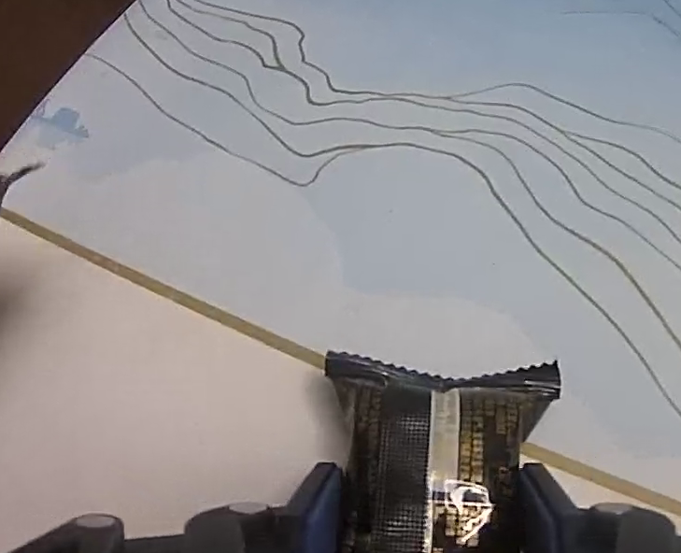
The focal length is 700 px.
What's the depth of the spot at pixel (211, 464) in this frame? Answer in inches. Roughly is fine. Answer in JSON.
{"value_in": 7}
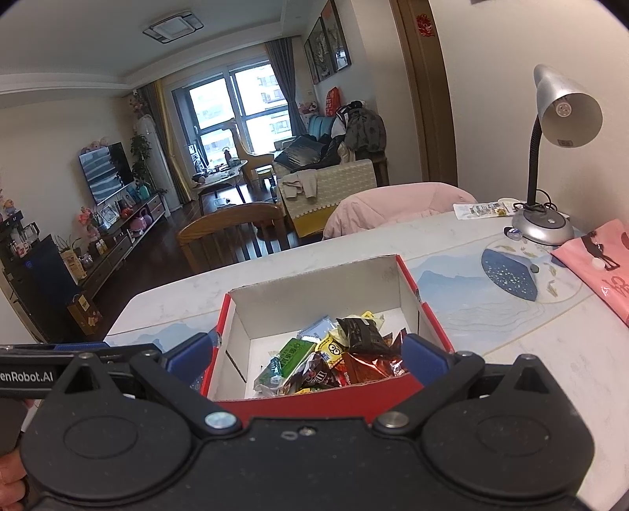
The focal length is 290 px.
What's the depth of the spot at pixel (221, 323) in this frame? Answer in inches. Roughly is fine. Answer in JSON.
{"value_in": 16}
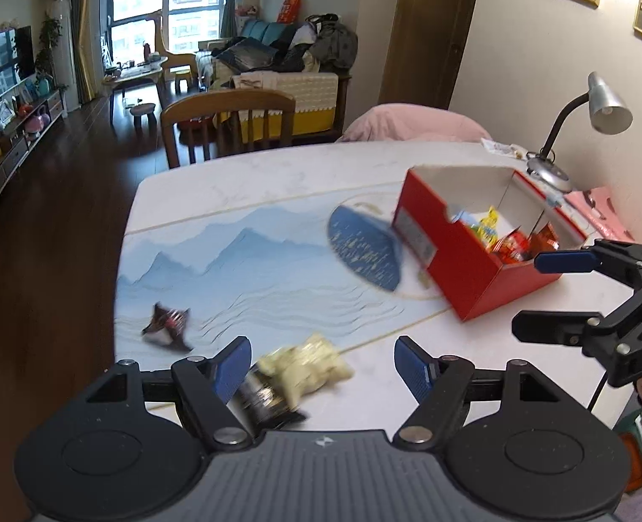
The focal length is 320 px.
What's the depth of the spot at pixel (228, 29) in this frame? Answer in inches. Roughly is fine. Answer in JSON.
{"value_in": 140}
